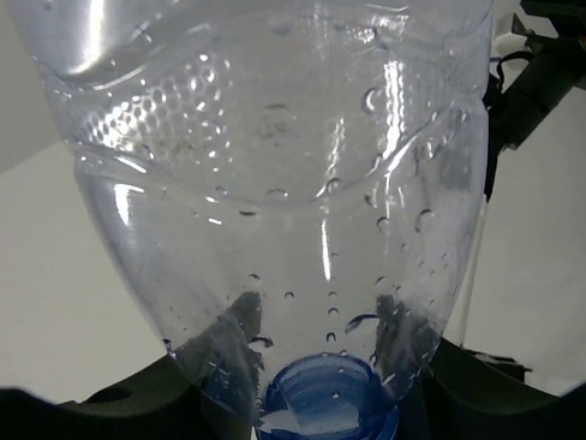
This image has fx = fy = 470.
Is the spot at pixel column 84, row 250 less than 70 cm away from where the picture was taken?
no
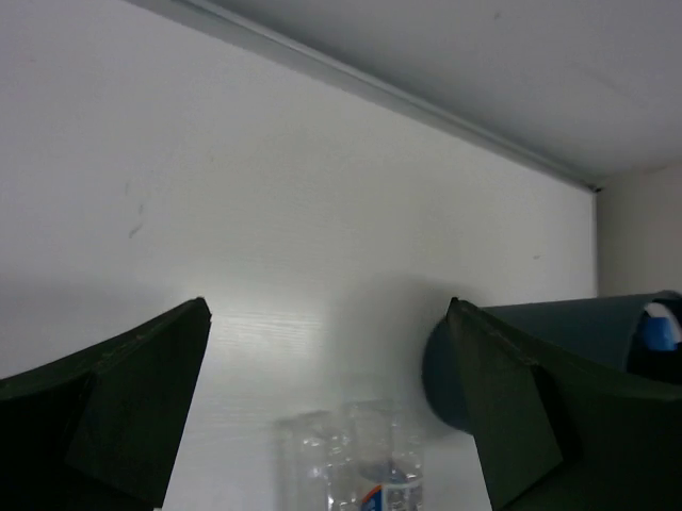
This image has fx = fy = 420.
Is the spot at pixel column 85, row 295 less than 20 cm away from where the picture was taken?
no
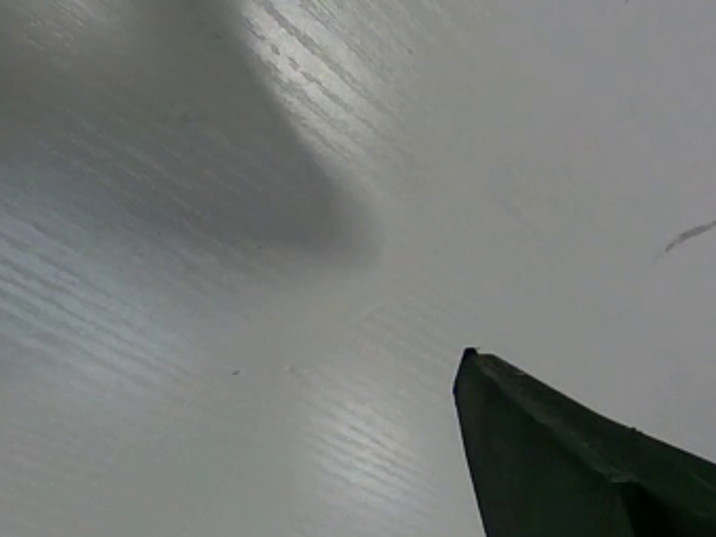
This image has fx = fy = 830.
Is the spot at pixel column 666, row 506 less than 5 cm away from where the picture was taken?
no
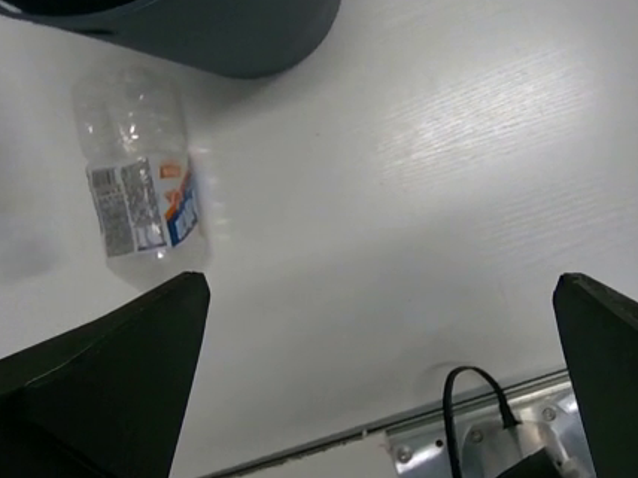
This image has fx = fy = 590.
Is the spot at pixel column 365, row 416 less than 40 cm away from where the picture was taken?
no
